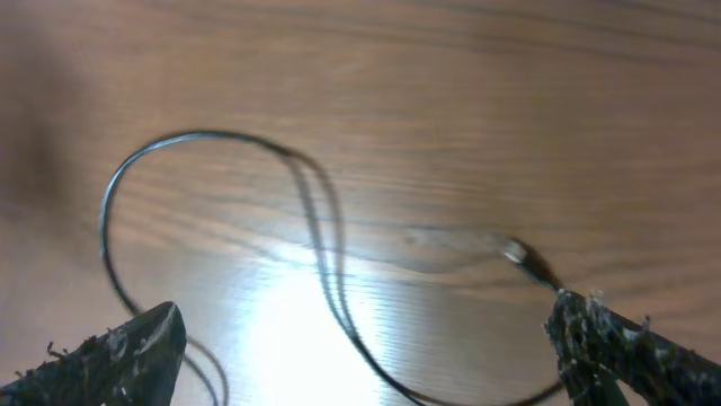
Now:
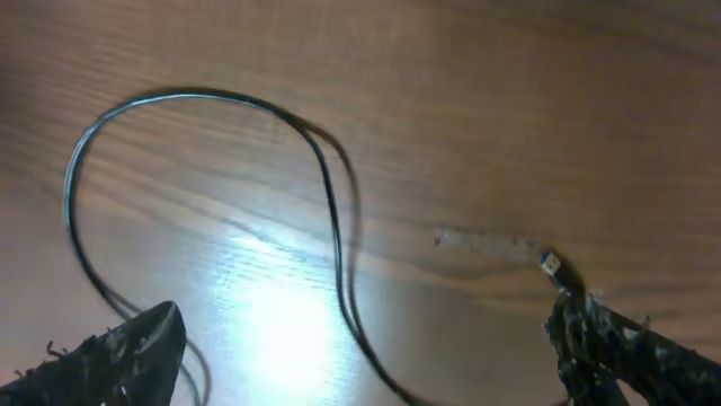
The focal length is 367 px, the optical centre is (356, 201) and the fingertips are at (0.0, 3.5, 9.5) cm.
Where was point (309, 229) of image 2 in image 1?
[300, 241]
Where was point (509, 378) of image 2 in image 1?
[496, 364]
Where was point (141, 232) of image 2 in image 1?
[163, 256]
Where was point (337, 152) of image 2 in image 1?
[315, 171]
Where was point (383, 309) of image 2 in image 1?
[371, 306]
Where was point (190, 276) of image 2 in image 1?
[204, 292]
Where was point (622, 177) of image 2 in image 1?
[568, 168]
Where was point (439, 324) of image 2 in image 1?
[424, 316]
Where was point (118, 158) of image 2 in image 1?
[140, 195]
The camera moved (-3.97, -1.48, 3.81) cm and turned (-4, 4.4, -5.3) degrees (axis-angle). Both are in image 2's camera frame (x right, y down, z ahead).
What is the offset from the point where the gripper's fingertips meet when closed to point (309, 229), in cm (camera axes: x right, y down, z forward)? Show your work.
In image 1: (300, 241)
Lens distortion: small
With the camera's turn undone = (300, 241) rotated by (4, -4.4, 5.3) degrees = (269, 209)
Disparity in x = 269 - 309 = -40 px
Pixels from centre = 269 - 356 = -87 px
Depth = (focal length * move right - pixels from centre * move ahead) / disparity = (367 * (-3.97) - (-87) * 3.81) / (-40) = (-1456.99 - (-331.47)) / (-40) = -1125.52 / (-40) = 28.1 cm
Right of the camera = (x - centre x) * depth / focal length = (309 - 356) * 28.1 / 367 = -3.6 cm
Down from the camera = (y - centre y) * depth / focal length = (229 - 201) * 28.1 / 367 = 2.1 cm
From the fingertips = (right, down, depth) - fingertips = (-3.6, 2.1, 28.1) - (0.0, 3.5, 9.5) = (-3.6, -1.4, 18.6) cm
Between the fingers? no
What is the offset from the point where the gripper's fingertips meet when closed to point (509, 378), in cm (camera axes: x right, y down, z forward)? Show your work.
In image 1: (496, 364)
Lens distortion: small
With the camera's turn undone = (496, 364) rotated by (4, -4.4, 5.3) degrees = (448, 341)
Disparity in x = 448 - 509 = -61 px
Pixels from centre = 448 - 356 = 92 px
Depth = (focal length * move right - pixels from centre * move ahead) / disparity = (367 * (-3.97) - 92 * 3.81) / (-61) = (-1456.99 - 350.52) / (-61) = -1807.51 / (-61) = 29.6 cm
Right of the camera ~ 12.5 cm
Down from the camera ~ 14.5 cm
From the fingertips = (right, down, depth) - fingertips = (12.5, 14.5, 29.6) - (0.0, 3.5, 9.5) = (12.5, 11.0, 20.1) cm
Between the fingers? no
